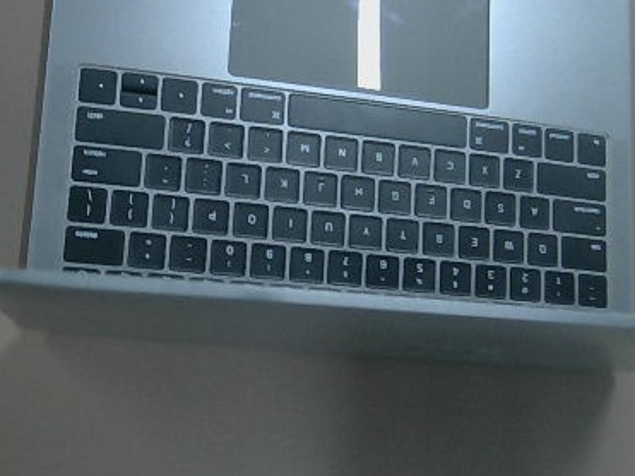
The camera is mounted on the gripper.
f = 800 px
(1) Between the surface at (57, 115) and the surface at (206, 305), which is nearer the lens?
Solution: The surface at (206, 305)
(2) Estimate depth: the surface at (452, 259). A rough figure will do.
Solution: ~404 millimeters
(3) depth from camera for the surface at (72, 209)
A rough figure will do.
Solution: ~351 millimeters
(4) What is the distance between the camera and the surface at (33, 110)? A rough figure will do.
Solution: ~360 millimeters
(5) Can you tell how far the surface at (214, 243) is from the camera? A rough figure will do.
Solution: ~368 millimeters
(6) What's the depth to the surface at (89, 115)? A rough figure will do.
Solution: ~359 millimeters
